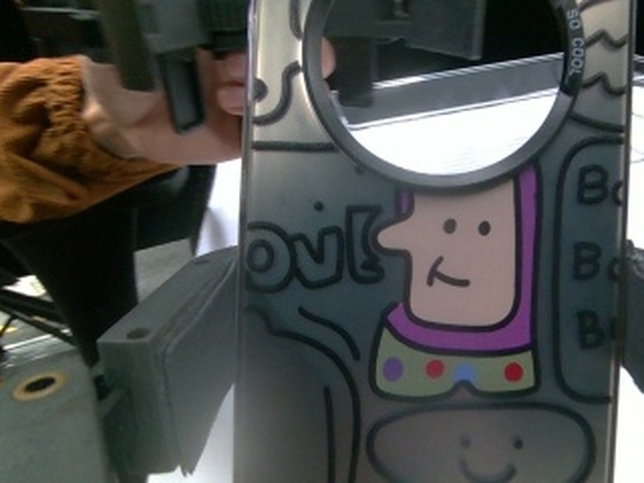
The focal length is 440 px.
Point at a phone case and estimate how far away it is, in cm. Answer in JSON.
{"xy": [433, 240], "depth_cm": 7.4}
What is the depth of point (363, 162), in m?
0.07
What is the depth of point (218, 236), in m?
0.34
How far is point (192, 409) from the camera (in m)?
0.07
